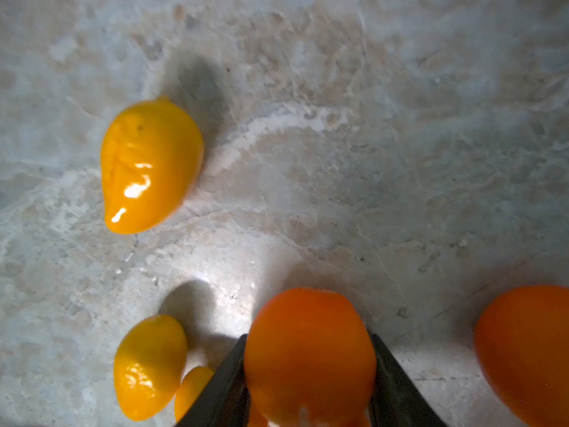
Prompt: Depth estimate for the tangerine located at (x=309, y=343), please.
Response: It's 2.7 inches away.

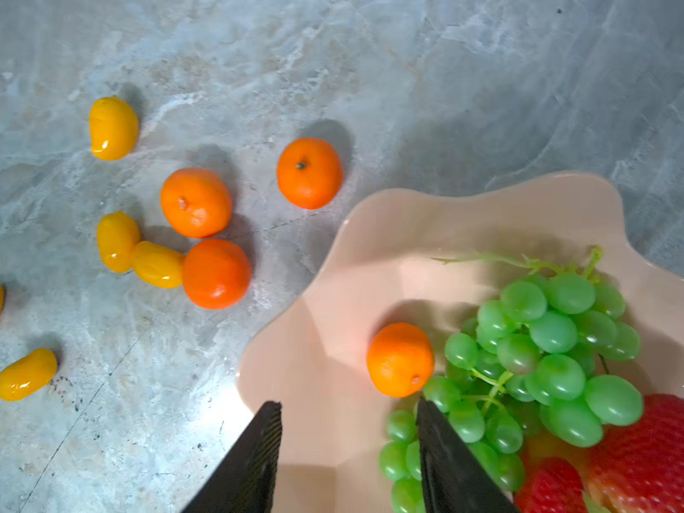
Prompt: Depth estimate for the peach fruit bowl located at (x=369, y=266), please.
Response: It's 6.5 inches away.

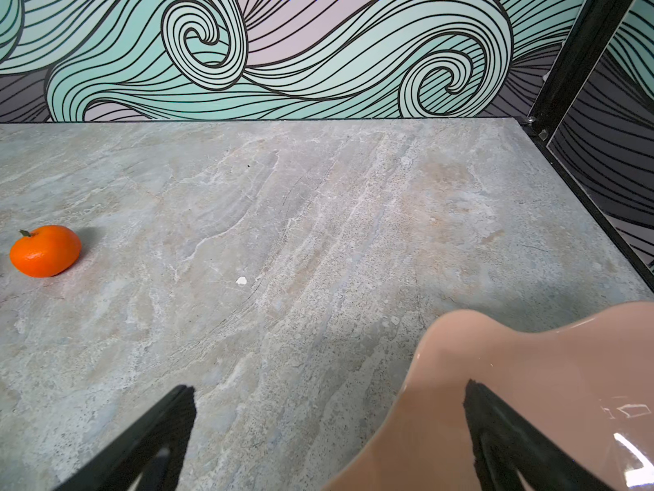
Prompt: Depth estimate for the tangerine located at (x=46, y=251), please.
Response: It's 8.4 inches away.

